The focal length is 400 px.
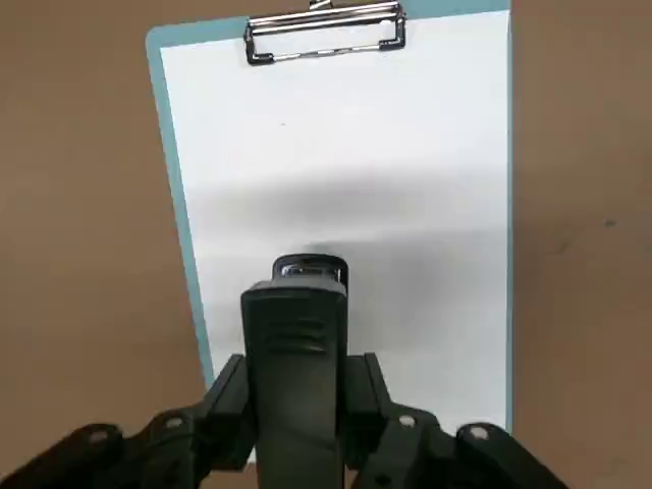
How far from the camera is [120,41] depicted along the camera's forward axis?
242 millimetres

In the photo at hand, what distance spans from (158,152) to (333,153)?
11.4 cm

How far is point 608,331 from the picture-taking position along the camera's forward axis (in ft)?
0.901

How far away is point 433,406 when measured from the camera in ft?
0.946

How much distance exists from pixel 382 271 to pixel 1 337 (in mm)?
281

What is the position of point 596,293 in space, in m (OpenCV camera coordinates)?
(0.184, 0.031, 0.269)

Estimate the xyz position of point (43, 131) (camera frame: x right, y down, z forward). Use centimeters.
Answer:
(-18.6, -7.6, 25.5)

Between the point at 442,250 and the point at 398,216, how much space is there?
0.123 ft

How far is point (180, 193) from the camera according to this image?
0.259m

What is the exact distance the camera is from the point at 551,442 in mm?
294

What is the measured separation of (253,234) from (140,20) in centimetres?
14.8

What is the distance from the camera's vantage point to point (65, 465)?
0.082 meters

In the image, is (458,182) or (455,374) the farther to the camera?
(455,374)

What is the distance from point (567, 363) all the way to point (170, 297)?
287mm

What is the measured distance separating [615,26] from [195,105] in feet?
0.850

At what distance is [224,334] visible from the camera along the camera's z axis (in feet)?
0.917

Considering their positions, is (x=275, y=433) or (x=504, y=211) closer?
(x=275, y=433)

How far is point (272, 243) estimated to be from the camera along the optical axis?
26.4cm

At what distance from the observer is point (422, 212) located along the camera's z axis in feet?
0.845

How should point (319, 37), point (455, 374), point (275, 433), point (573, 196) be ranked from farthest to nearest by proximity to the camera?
point (455, 374) → point (573, 196) → point (319, 37) → point (275, 433)

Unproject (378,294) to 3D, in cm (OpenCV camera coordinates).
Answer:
(3.4, 3.2, 27.0)

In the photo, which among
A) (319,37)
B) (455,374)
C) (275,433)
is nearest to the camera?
(275,433)

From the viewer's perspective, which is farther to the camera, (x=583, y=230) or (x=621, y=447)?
(x=621, y=447)
